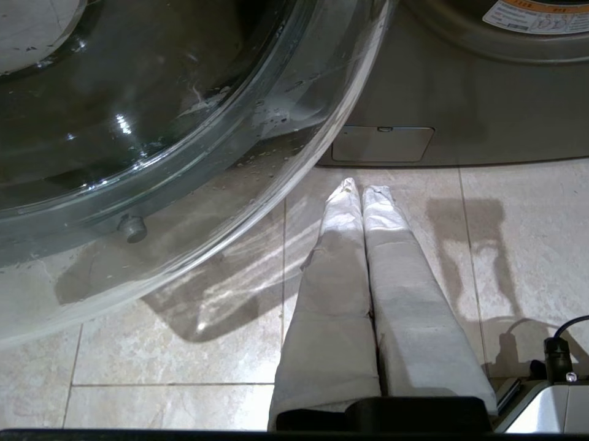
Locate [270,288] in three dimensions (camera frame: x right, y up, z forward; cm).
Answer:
(-4.2, -11.7, 69.4)

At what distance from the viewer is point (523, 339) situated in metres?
0.64

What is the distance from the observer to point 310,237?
72.4 cm

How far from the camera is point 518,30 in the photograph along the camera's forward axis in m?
0.47

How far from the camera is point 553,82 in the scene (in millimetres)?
526

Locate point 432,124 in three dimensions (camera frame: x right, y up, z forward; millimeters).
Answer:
(218, 153, 615)

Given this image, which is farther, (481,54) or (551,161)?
(551,161)

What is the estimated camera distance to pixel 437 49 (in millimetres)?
474

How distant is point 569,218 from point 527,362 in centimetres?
28.4

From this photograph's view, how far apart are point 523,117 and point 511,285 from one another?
0.28 meters

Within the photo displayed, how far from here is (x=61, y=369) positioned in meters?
0.67

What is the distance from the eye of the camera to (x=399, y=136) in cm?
64.5

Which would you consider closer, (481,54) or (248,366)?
(481,54)

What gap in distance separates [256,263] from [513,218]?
480 millimetres

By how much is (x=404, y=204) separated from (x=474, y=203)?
13.4 centimetres

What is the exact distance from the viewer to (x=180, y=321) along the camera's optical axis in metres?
0.68

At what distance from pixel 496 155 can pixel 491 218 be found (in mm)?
117

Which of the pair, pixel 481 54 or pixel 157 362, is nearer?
pixel 481 54

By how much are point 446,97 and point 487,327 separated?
15.18 inches

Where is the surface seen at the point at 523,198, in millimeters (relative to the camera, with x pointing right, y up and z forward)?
(436, 44, 727)

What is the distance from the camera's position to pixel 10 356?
68.5cm
